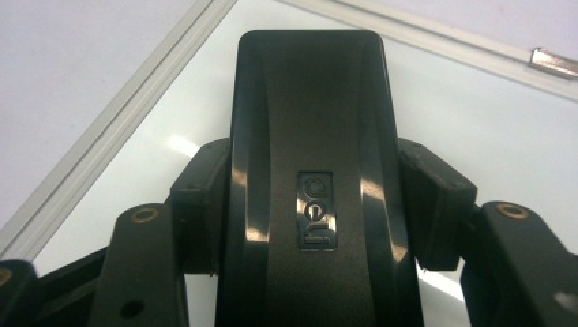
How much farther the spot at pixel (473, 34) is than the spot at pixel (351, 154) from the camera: 5.7 cm.
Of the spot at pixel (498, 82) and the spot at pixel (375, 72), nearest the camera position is the spot at pixel (375, 72).
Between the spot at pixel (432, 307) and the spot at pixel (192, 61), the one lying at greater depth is the spot at pixel (192, 61).
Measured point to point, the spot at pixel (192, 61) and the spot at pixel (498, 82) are 13.7 cm apart.
